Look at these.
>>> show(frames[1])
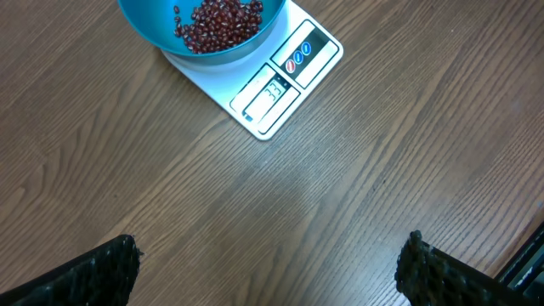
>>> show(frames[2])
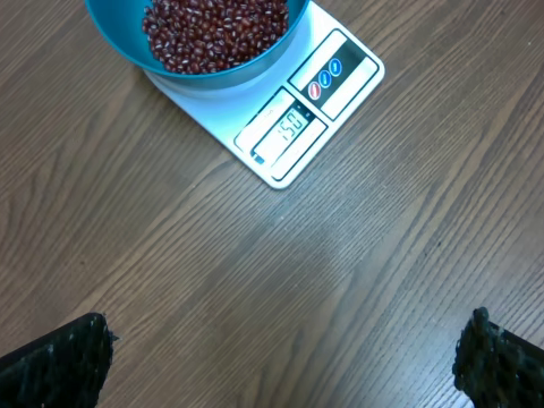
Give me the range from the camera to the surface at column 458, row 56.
33.9 centimetres
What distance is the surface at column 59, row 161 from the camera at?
36.0 centimetres
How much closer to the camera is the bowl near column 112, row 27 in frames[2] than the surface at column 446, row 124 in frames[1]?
5.9 centimetres
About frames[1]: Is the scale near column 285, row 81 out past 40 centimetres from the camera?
No
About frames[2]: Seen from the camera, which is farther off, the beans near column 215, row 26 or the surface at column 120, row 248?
The surface at column 120, row 248
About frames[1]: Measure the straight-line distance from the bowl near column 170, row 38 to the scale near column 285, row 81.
13.7 centimetres
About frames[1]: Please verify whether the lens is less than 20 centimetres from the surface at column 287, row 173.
No
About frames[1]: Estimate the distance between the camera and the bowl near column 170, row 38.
30.7 centimetres
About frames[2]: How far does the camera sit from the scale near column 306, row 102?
32.6 centimetres
